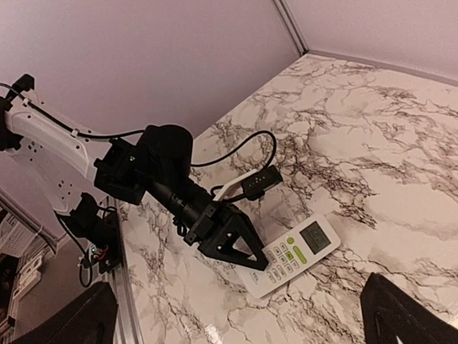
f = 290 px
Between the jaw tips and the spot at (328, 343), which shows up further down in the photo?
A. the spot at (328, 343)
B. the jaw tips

A

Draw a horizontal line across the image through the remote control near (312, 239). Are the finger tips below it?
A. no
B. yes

B

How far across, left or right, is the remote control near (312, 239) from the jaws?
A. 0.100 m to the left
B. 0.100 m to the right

B

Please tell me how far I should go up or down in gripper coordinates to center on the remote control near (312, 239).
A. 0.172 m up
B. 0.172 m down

B

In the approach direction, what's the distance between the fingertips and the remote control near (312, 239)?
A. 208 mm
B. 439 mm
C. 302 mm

A

